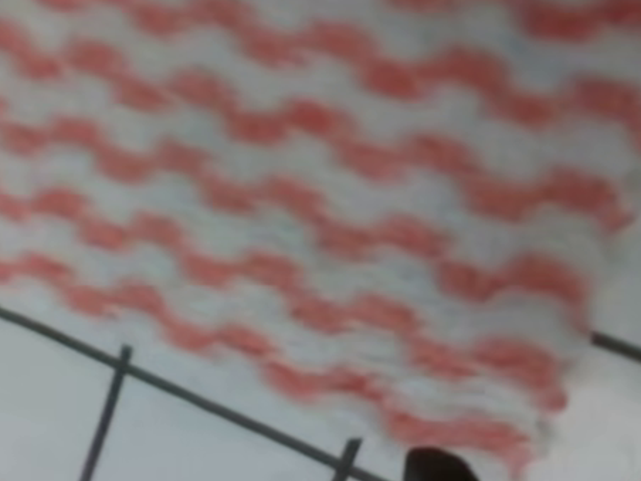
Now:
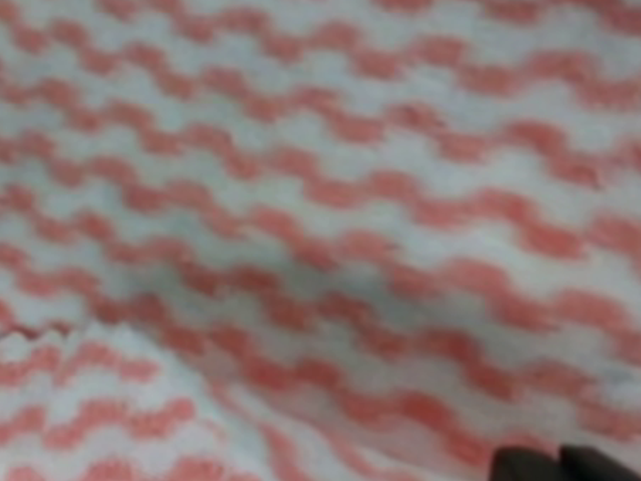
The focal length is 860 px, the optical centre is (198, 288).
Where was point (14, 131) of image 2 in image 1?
out of view
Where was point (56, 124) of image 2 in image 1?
out of view
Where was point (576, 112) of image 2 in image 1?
out of view
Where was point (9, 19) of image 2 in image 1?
out of view
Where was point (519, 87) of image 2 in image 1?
out of view
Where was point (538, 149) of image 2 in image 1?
out of view
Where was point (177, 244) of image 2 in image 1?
out of view
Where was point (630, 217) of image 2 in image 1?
out of view
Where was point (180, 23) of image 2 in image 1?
out of view
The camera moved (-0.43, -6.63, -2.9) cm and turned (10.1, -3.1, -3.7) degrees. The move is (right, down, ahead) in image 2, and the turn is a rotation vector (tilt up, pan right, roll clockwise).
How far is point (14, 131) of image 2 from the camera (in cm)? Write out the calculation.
In image 1: out of view, so can't triangulate
Depth by eye ≈ 21.8 cm
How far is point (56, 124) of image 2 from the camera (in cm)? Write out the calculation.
In image 1: out of view, so can't triangulate
Depth by eye ≈ 21.3 cm
